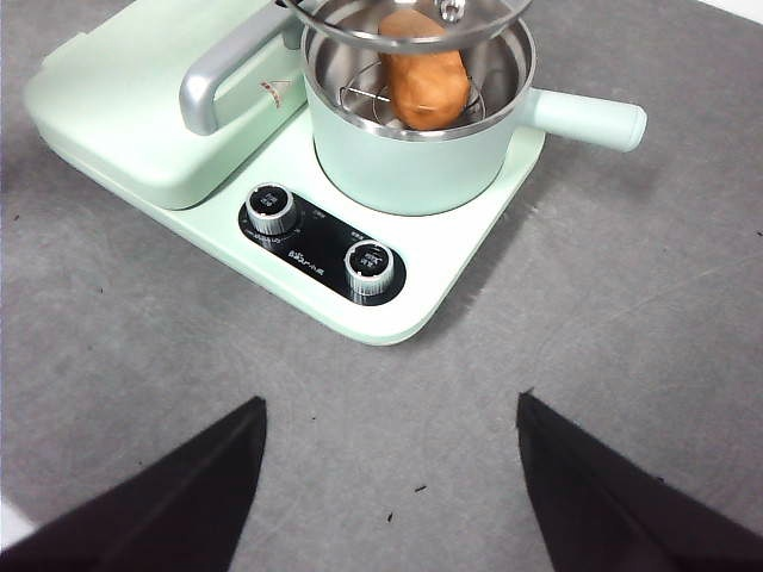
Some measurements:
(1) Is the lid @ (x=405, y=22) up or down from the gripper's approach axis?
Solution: Up
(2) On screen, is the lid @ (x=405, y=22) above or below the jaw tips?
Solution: Above
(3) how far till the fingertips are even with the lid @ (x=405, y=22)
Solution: 299 millimeters
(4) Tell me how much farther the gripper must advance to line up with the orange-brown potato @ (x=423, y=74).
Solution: 277 millimeters
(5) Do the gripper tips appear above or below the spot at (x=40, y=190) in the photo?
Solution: Below
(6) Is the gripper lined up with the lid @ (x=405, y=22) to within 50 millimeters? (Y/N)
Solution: N
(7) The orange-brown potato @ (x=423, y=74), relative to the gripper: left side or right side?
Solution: Right
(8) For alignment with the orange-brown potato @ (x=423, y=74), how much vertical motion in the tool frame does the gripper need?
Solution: 73 millimeters up
